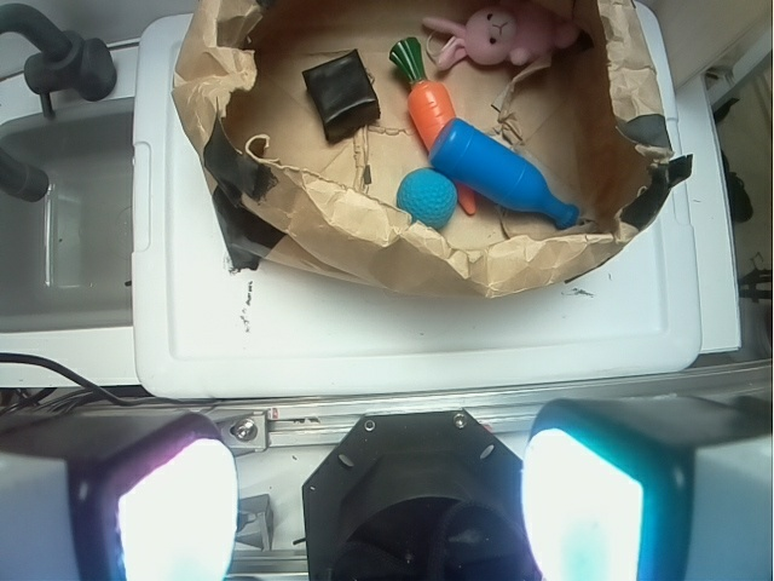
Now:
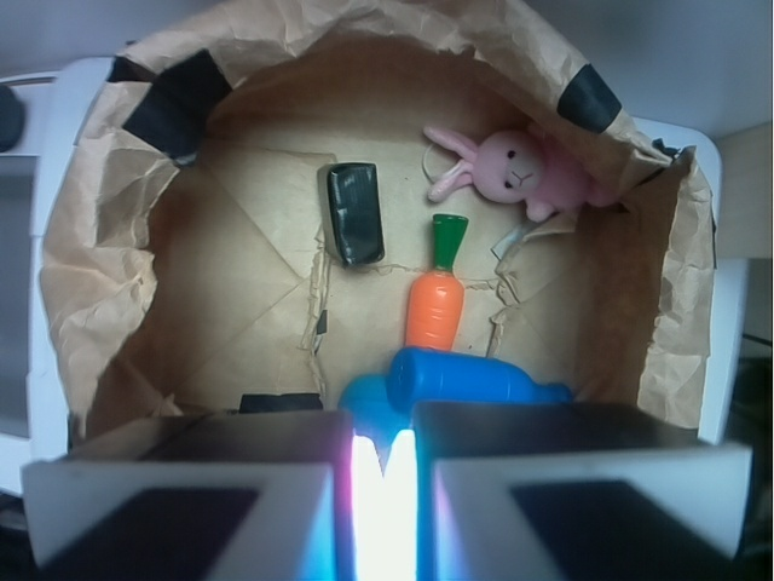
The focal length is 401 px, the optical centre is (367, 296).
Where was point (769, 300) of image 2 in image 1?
[741, 122]
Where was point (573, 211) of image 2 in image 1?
[547, 53]
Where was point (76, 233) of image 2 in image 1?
[204, 40]
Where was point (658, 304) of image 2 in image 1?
[603, 43]
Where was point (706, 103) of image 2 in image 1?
out of view
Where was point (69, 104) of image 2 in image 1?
[158, 50]
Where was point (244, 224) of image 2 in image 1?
[298, 110]
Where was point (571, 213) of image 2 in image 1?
[545, 55]
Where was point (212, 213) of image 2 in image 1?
[272, 106]
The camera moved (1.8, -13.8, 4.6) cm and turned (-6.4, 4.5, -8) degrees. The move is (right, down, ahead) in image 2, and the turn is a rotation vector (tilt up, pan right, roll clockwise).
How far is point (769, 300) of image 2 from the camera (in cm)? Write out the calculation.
In image 1: (741, 122)
Lens distortion: too large to triangulate
Depth by eye ≈ 25.7 cm
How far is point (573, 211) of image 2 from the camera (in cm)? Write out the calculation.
In image 1: (547, 53)
Lens distortion: too large to triangulate
Depth by eye ≈ 21.9 cm
